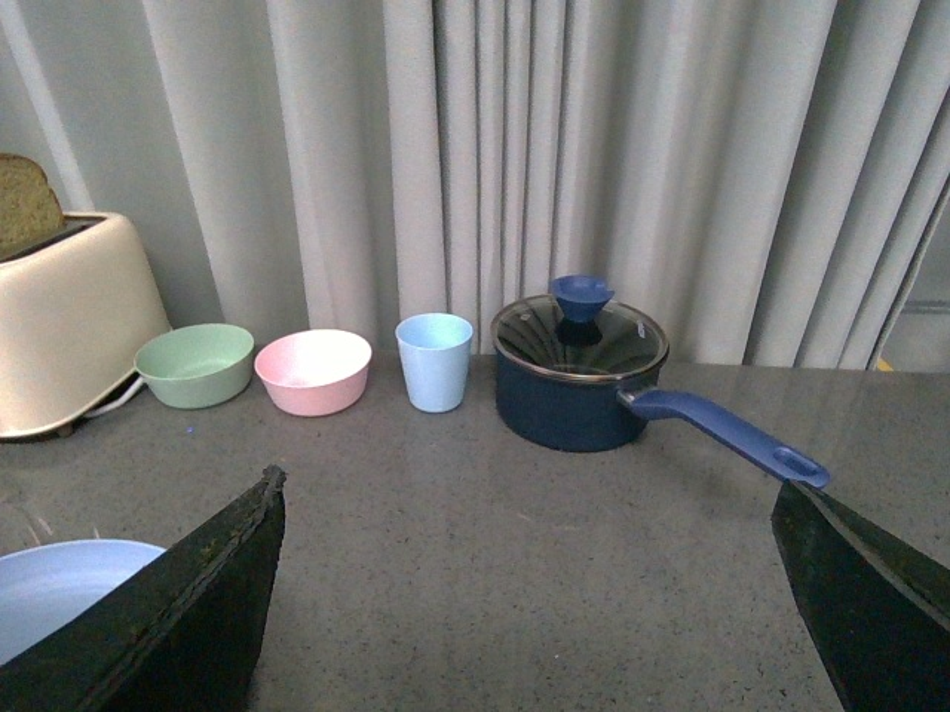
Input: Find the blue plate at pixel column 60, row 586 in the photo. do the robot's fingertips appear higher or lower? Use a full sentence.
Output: In the photo, the robot's fingertips appear higher than the blue plate at pixel column 60, row 586.
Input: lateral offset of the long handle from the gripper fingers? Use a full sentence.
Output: With respect to the gripper tips, the lateral displacement of the long handle is 176 millimetres to the right.
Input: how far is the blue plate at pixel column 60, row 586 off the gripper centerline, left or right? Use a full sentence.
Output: To be in line with the blue plate, the fingertips should slide 283 millimetres to the left.
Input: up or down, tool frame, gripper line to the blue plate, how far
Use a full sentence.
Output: Seen from the wrist camera, the blue plate sits off the gripper axis vertically, at 252 millimetres down.
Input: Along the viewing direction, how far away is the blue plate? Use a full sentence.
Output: The picture puts the blue plate at a depth of 386 millimetres.
